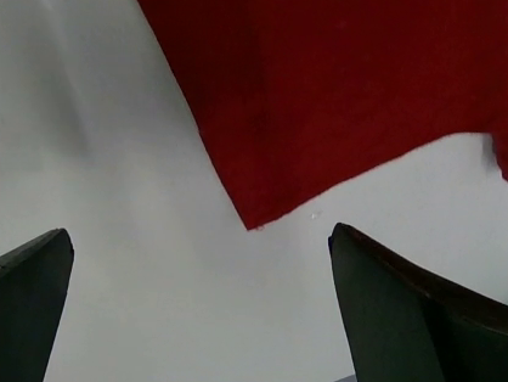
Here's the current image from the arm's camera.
the red cloth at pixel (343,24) depth along approach from fingertips (centimeters):
5.9
L/R of the red cloth w.r.t. gripper:
right
